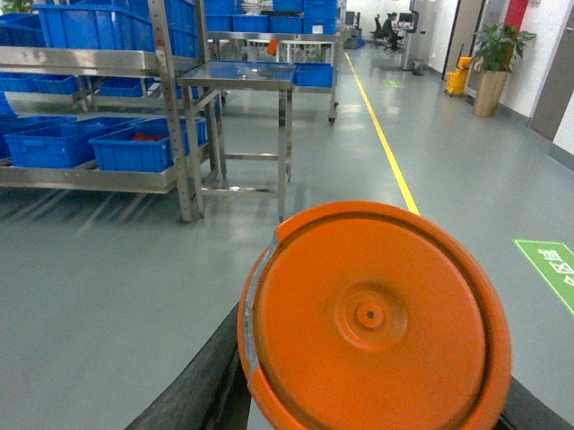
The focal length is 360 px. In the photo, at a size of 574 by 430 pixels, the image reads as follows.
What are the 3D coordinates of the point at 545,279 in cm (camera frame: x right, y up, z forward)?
(119.2, -26.6, 169.9)

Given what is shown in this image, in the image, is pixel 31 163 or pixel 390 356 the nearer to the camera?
pixel 390 356

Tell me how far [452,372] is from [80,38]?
1.84 meters

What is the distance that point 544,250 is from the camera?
1.91m

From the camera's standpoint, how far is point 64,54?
4.852 ft

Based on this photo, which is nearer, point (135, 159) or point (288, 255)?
point (288, 255)

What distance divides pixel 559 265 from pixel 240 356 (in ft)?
7.19

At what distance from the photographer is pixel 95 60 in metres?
1.48

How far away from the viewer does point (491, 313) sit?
0.07 meters

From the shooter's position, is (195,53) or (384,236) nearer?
(384,236)

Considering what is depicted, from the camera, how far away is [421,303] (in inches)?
2.62

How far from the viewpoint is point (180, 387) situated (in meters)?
0.06

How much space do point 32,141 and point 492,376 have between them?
2217 mm

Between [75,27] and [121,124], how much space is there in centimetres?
81.9

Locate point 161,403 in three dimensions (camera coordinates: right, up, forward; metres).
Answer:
(-0.022, -0.031, 0.060)

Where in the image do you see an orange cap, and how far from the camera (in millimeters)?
(372, 317), 67 millimeters

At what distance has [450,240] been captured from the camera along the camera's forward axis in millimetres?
67

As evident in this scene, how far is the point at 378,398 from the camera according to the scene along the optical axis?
0.210 ft
